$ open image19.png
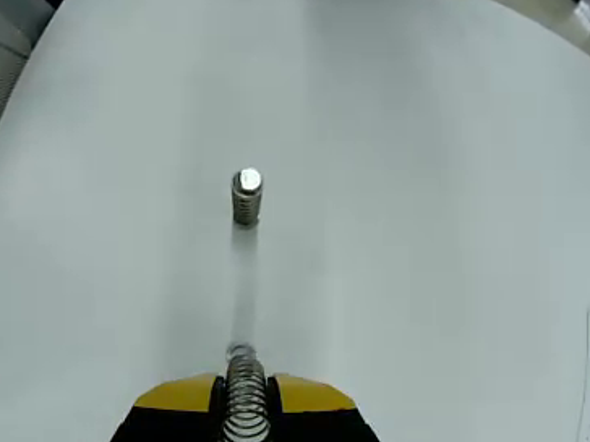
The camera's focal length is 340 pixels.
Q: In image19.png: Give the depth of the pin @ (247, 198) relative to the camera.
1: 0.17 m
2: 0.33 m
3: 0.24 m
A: 1
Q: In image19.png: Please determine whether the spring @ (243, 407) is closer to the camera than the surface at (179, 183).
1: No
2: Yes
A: 2
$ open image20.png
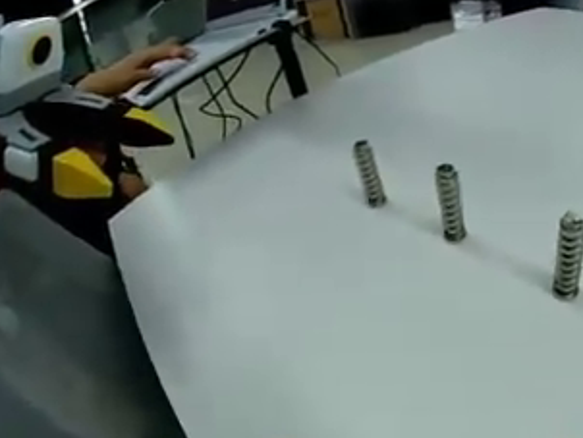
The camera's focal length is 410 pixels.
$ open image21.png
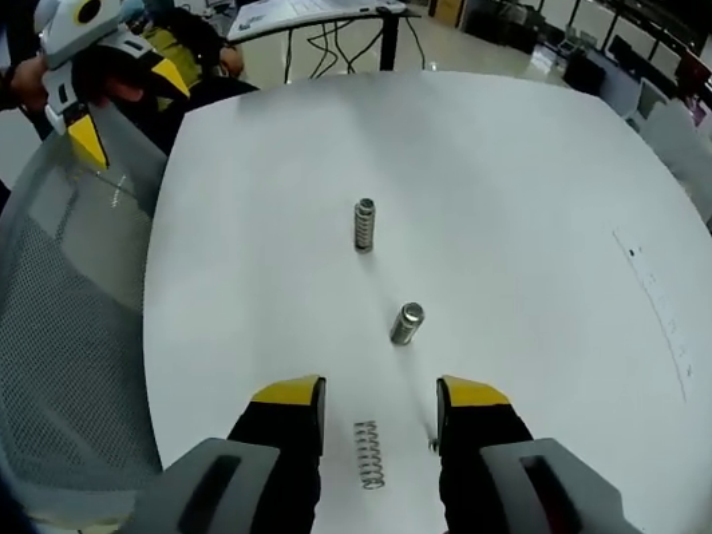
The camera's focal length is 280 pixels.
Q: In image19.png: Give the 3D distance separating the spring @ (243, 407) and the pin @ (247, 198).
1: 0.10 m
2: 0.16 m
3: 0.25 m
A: 1
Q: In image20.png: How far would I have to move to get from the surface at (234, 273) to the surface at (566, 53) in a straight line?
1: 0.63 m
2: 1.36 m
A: 1
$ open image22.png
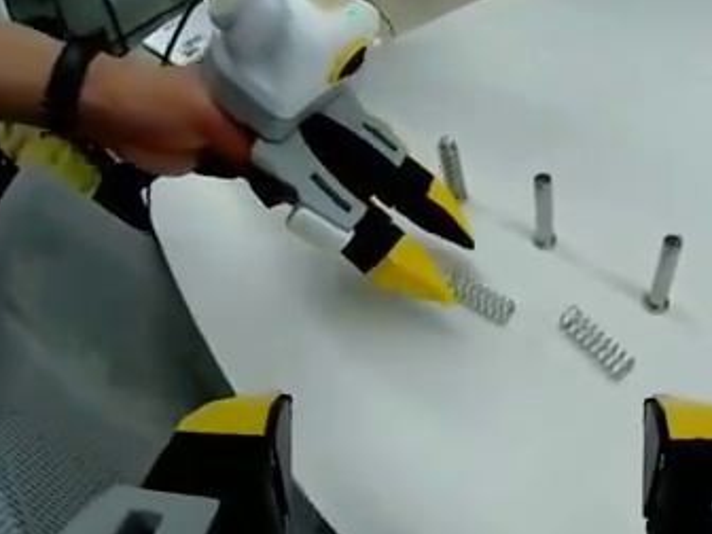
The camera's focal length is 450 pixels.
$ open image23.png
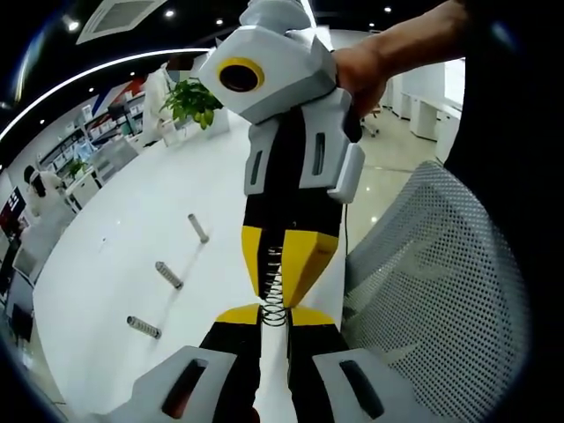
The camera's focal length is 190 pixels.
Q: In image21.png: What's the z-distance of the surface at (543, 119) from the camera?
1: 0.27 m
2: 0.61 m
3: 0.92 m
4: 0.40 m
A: 4
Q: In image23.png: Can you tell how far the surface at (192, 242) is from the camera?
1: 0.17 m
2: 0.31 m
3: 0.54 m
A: 2
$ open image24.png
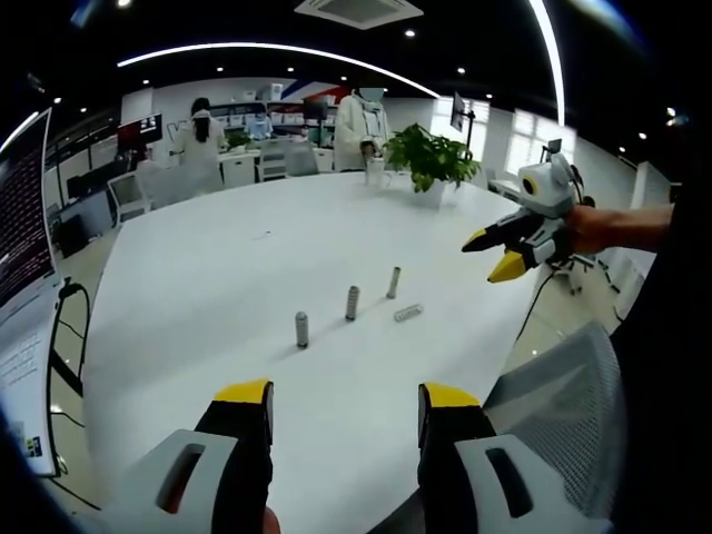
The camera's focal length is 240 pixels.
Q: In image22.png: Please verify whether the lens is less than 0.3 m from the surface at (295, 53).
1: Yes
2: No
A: 1
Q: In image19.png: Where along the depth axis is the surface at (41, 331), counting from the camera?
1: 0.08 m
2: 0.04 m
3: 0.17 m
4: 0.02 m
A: 3
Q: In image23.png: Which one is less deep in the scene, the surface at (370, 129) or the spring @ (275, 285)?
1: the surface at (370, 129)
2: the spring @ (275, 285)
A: 2
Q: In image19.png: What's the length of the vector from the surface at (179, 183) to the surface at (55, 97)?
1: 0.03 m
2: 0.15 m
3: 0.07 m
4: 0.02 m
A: 2
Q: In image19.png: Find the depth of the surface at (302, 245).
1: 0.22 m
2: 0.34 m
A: 1
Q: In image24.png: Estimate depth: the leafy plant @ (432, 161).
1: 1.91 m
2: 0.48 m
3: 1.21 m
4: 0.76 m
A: 4
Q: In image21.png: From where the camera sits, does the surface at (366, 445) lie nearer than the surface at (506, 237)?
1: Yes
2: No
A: 1
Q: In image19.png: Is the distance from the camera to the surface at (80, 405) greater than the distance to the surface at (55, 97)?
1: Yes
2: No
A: 2
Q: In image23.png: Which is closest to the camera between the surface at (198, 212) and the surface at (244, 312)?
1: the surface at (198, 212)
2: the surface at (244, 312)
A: 2
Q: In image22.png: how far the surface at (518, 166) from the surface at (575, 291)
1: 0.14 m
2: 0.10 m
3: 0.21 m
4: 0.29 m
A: 1
